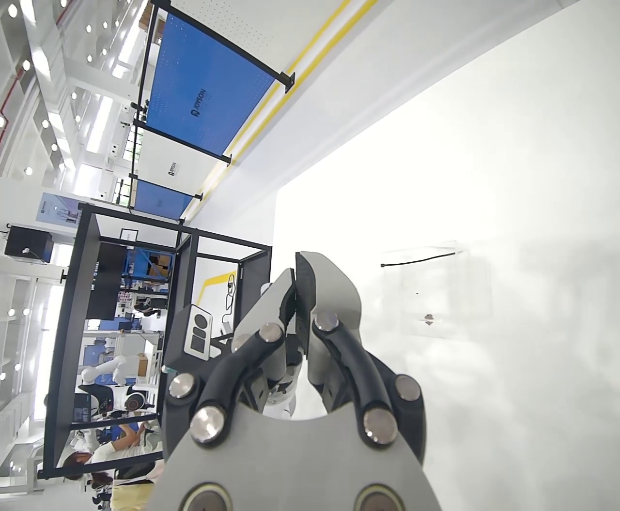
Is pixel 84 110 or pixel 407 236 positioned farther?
pixel 84 110

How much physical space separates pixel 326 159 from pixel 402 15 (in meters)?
1.666

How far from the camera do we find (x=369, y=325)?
14.66 inches

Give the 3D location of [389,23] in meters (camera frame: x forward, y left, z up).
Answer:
(1.471, -0.594, 1.542)

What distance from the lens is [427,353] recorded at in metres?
0.296

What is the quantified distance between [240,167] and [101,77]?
2388mm

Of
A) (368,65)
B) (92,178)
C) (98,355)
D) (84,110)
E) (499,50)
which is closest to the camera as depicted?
(499,50)

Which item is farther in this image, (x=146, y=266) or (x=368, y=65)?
(x=146, y=266)

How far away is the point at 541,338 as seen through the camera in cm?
21.2

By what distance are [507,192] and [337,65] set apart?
213.7 cm

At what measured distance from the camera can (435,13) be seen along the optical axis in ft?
3.917

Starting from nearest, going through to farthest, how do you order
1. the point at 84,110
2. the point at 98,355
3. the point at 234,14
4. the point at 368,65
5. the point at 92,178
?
the point at 368,65 < the point at 234,14 < the point at 98,355 < the point at 84,110 < the point at 92,178

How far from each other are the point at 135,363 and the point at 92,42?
14.492 ft

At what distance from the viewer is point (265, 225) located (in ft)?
6.955

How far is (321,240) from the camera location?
0.504 metres

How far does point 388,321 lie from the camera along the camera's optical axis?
1.141 ft

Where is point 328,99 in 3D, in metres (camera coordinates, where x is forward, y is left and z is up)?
(1.810, -0.201, 1.183)

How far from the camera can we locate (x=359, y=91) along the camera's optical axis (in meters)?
1.552

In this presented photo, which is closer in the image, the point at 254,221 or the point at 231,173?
the point at 254,221

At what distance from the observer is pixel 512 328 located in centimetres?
23.3

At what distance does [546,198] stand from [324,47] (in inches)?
99.24

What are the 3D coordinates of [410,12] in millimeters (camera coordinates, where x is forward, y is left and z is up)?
(1345, -687, 1508)
